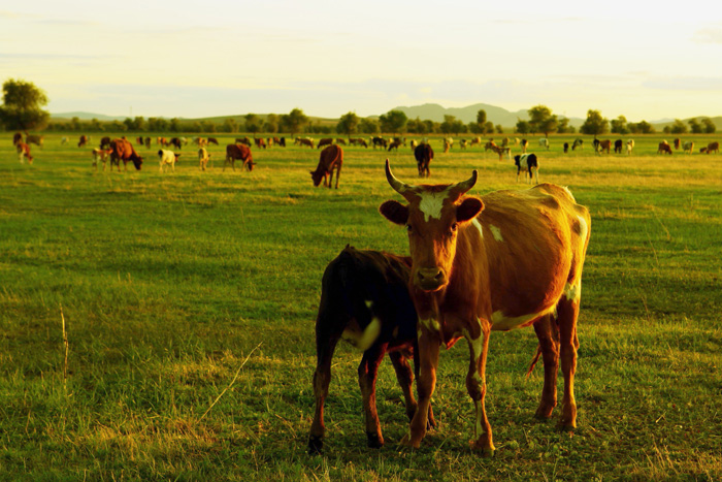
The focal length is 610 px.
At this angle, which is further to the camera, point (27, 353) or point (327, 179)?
point (327, 179)

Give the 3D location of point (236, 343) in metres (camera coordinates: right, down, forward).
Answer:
(-1.57, 1.29, 7.70)

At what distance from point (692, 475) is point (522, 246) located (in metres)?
2.06

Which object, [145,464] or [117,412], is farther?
[117,412]

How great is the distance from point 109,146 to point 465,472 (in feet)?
128

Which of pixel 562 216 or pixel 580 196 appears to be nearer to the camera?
pixel 562 216

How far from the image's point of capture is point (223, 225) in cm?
1609

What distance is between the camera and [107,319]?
8.48 meters

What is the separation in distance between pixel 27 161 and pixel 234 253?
31659 millimetres

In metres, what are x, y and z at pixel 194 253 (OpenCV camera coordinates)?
(-3.48, 0.26, 12.76)

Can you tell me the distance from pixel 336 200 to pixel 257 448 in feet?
52.2

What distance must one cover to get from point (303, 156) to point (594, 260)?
1437 inches

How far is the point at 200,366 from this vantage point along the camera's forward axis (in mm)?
6578

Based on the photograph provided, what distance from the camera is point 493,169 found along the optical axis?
34.4m

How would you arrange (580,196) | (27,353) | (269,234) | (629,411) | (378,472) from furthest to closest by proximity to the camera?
(580,196)
(269,234)
(27,353)
(629,411)
(378,472)

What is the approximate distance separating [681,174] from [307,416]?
29233 mm

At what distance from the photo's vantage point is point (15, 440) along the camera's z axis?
16.6 feet

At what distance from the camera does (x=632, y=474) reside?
4398 millimetres

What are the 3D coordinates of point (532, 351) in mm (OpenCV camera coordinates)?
(2095, 1346, 7457)

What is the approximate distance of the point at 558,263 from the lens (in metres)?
5.28

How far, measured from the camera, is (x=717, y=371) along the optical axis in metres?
6.40

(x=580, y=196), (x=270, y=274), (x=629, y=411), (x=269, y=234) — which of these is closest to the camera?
(x=629, y=411)

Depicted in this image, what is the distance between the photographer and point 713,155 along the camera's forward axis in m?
52.1
